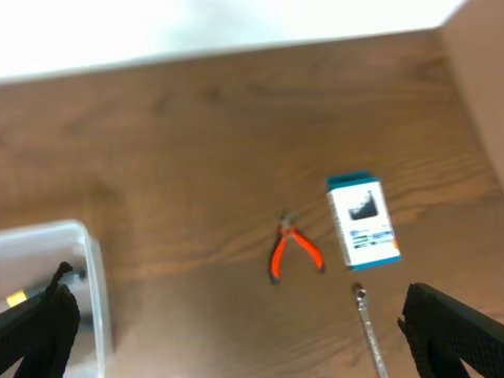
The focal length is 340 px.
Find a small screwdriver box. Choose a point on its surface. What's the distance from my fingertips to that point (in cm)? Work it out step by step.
Where the fingertips would meet: pixel (236, 312), depth ≈ 9.5 cm
Small screwdriver box: pixel (360, 214), depth ≈ 51.6 cm
Forward = object depth − fingertip depth = 51.6 − 9.5 = 42.1 cm
Right of the fingertips ≈ 18.7 cm
Down from the fingertips ≈ 0.7 cm
Straight-line distance = √(forward² + right² + down²) = √(42.1² + 18.7² + 0.7²) = 46.1 cm
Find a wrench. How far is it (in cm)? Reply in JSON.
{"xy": [360, 293], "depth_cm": 50.2}
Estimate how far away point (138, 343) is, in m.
0.456
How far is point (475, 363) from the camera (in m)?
0.065
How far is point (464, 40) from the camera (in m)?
0.608
